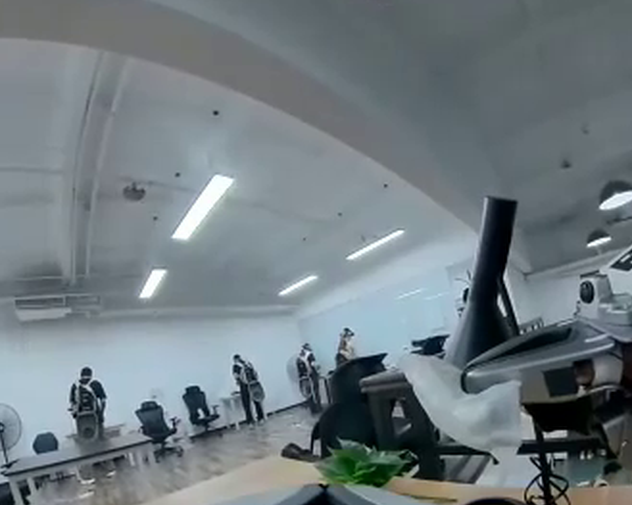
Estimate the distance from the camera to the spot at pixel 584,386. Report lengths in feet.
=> 0.4 feet
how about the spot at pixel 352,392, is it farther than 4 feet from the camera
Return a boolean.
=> false
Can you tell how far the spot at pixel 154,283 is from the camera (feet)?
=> 13.8 feet
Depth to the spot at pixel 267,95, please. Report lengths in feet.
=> 3.8 feet
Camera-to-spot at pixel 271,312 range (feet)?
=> 21.8 feet
